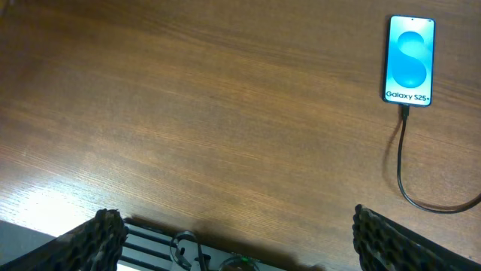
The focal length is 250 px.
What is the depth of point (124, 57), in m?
0.43
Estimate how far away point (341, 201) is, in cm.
38.7
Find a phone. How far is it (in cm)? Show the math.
Location: (409, 51)
Edge pixels: (386, 59), (433, 62)
Span in the image = √((433 - 386)² + (62 - 59)²) = 47 px
Real span ≈ 7.6 cm
Depth = focal length · real span / span in the image = 250 · 7.6 / 47 = 40.4 cm
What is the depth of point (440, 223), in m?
0.38
